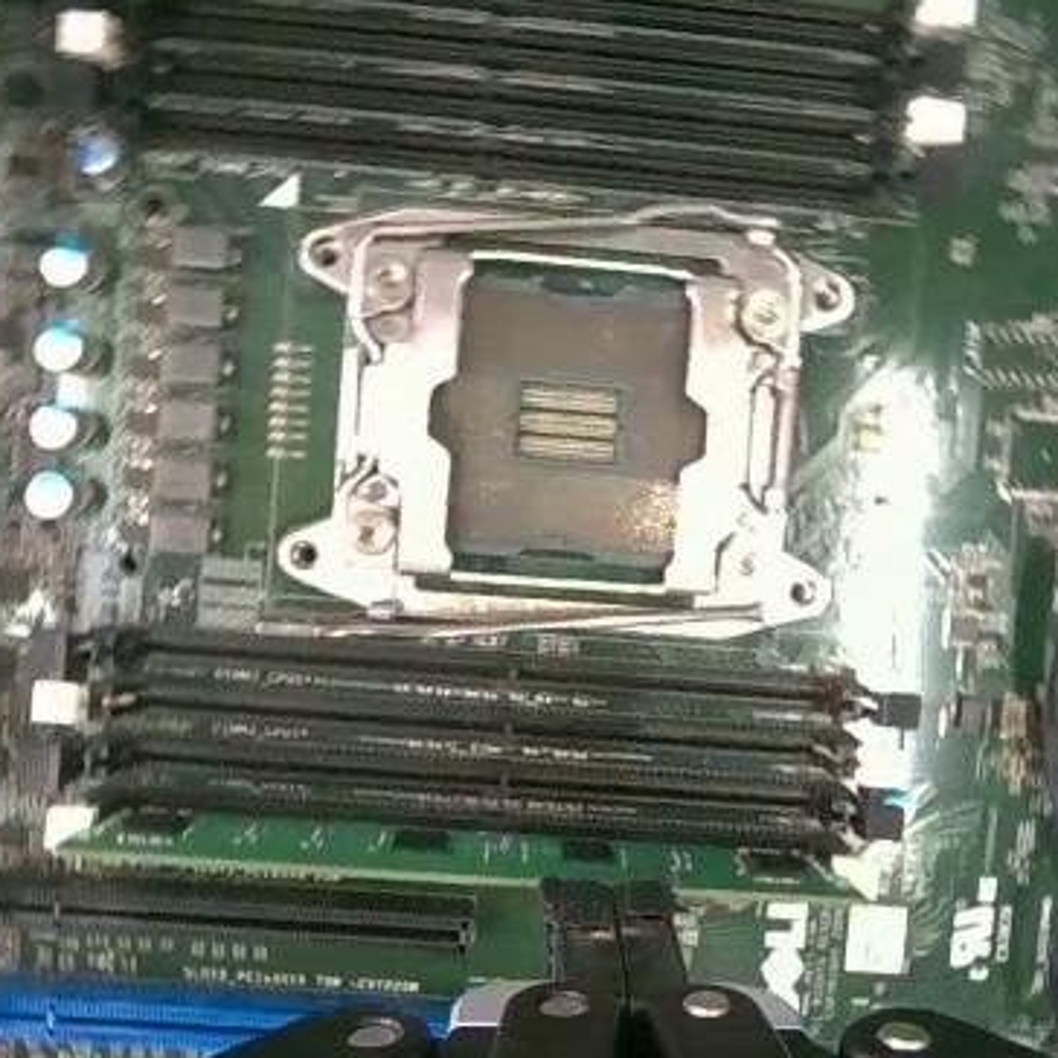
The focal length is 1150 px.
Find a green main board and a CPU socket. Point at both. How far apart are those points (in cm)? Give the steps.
Green main board: at (1027, 390), depth ~ 21.9 cm
CPU socket: at (571, 390), depth ~ 21.2 cm
Difference in the image plane ~ 8.8 cm
Depth difference = 21.9 - 21.2 = 0.7 cm
Straight-line distance = sqrt(difference in the image plane**2 + depth difference**2) = sqrt(8.8**2 + 0.7**2) = 8.8 cm
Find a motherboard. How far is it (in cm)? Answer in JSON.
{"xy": [440, 428], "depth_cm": 21.1}
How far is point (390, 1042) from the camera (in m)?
0.10
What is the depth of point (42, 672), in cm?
19.5
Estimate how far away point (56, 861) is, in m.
0.21
